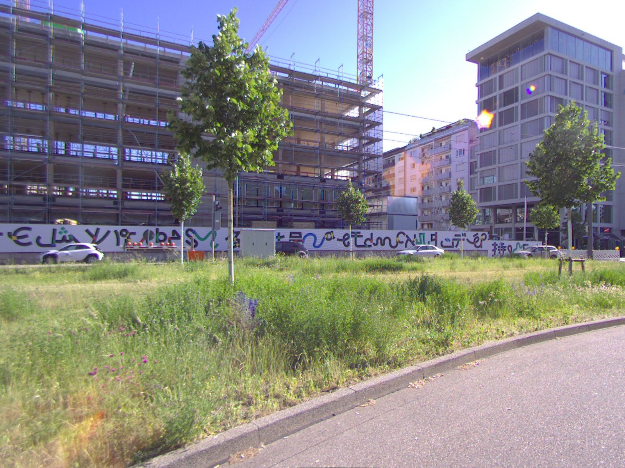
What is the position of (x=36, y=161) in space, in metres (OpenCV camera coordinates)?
(-25.16, -6.41, 37.04)

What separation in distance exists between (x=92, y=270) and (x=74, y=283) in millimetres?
1884

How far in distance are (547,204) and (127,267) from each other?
50.1ft

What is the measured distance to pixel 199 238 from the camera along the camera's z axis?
34.6m

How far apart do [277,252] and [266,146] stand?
54.2ft

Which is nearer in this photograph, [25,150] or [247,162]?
[247,162]

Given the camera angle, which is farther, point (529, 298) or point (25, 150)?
point (25, 150)

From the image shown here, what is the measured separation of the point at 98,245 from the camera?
28499 mm

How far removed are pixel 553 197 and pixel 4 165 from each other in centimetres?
4720

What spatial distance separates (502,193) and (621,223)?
71.1 feet

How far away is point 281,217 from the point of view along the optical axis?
44.8 metres

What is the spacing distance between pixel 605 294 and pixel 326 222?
129 feet

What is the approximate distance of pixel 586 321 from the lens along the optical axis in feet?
20.4

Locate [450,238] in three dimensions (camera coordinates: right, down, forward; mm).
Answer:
(15375, 499, 41903)

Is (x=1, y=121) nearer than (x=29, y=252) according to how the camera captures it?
No

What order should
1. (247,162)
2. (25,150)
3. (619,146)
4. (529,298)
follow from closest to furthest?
1. (247,162)
2. (529,298)
3. (25,150)
4. (619,146)

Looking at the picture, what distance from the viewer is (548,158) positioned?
11402mm

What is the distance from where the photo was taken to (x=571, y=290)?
28.6 ft

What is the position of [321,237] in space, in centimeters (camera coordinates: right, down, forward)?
(97, 33, 3810)

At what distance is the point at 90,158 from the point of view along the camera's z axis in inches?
1483

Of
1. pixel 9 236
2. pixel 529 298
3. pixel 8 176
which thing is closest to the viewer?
pixel 529 298

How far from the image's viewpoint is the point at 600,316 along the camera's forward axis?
6.41m

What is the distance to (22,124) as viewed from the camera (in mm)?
38775
